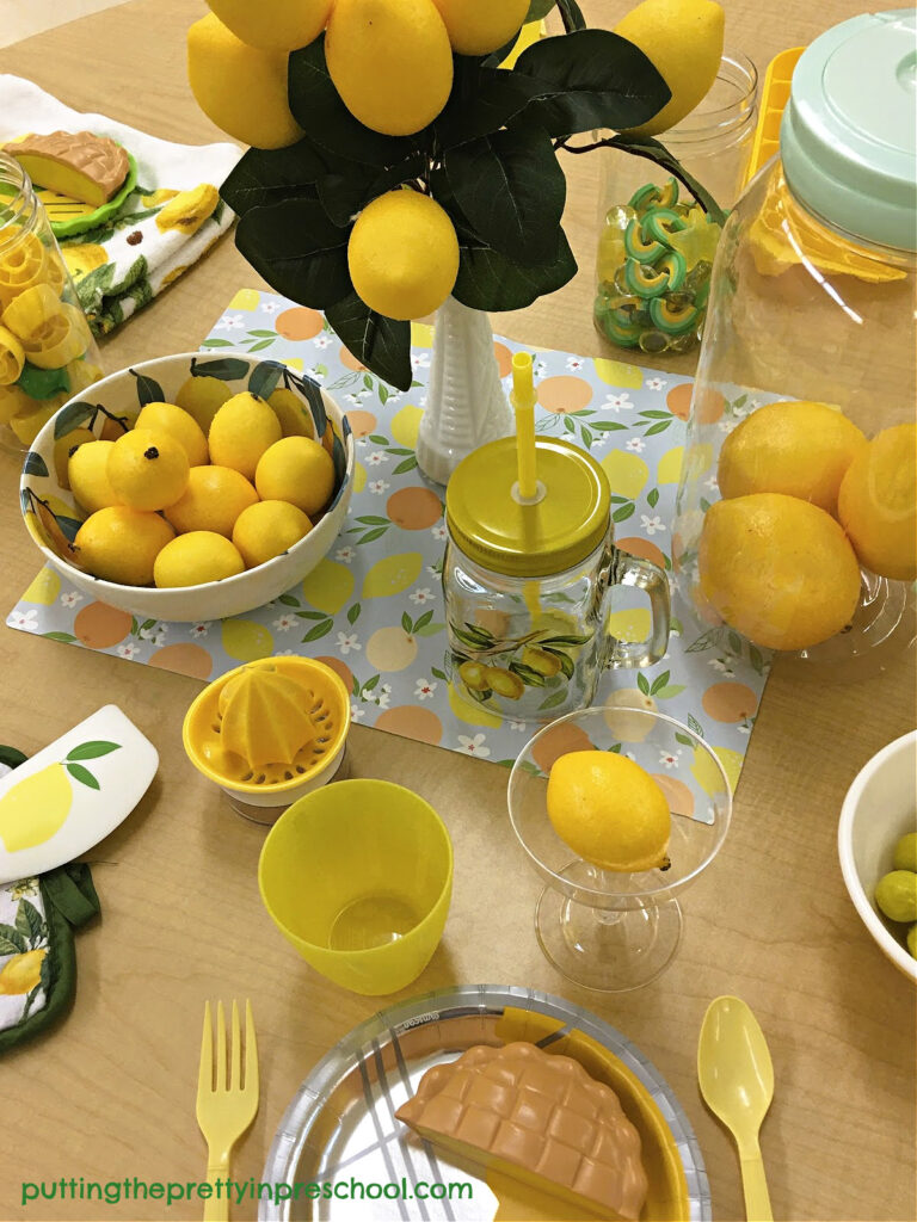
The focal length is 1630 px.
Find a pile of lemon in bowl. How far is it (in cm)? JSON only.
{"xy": [197, 494], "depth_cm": 85.6}
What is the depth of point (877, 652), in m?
0.851
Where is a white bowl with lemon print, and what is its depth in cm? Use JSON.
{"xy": [201, 403], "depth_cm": 91.5}
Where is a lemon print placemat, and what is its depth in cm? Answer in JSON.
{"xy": [410, 539], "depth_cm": 91.7}
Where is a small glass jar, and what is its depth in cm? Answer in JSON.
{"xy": [671, 220], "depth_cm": 93.7}
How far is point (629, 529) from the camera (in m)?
0.911
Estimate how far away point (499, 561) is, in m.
0.751
